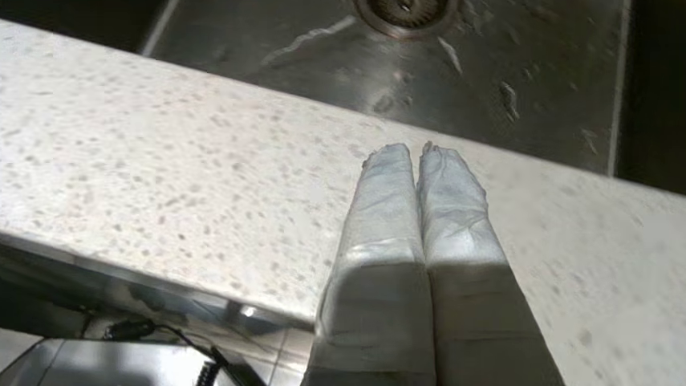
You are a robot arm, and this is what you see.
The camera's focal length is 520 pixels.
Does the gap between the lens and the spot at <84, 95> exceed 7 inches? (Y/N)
Y
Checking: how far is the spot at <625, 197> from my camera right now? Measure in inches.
8.3 inches
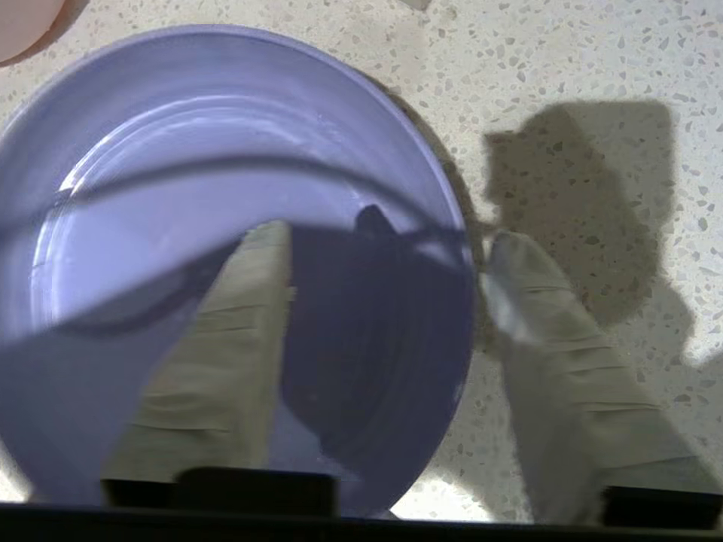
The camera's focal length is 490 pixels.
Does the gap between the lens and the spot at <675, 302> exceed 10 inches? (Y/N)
N
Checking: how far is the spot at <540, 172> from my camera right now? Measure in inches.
7.6 inches
